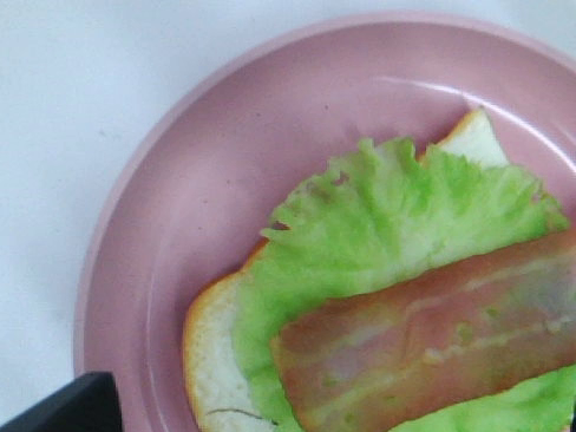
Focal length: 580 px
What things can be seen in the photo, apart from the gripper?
A plate, bread, lettuce and bacon
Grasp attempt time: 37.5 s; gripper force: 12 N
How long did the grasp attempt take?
37.5 s
What vertical offset, in the gripper frame, lies between the lettuce near x=362, y=224 and the gripper's approach axis? Answer in a sentence.
You need 1.7 cm up.
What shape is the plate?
The plate is round.
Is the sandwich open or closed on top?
Open on top
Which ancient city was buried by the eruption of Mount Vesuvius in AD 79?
Pompeii was buried by the eruption of Mount Vesuvius in AD 79.
How far forward must the end effector still travel before its fingertips draw level with the bacon near x=468, y=329? Tell me briefly.
Looks like 4.5 cm.
Where does the bacon near x=468, y=329 sit, left or right, with respect to the gripper? Tell me briefly.
Right, judging by the image.
